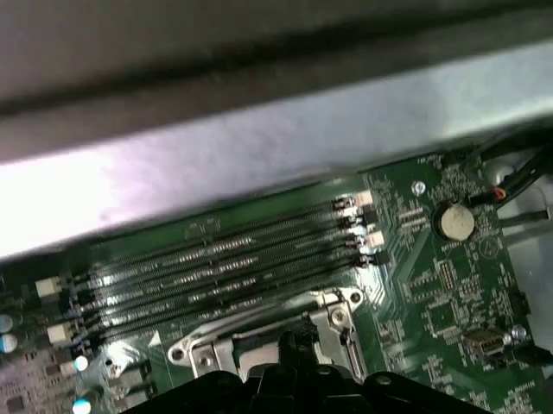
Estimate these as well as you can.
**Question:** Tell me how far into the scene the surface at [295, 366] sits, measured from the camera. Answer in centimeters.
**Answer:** about 11.6cm

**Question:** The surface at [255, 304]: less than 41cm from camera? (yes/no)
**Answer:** yes

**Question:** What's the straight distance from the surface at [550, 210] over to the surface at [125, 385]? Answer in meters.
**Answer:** about 0.267m

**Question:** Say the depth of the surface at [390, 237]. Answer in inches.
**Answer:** about 7.4in

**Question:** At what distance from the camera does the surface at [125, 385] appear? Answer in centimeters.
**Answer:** about 15.9cm

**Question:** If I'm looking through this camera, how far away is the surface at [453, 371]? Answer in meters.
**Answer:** about 0.188m

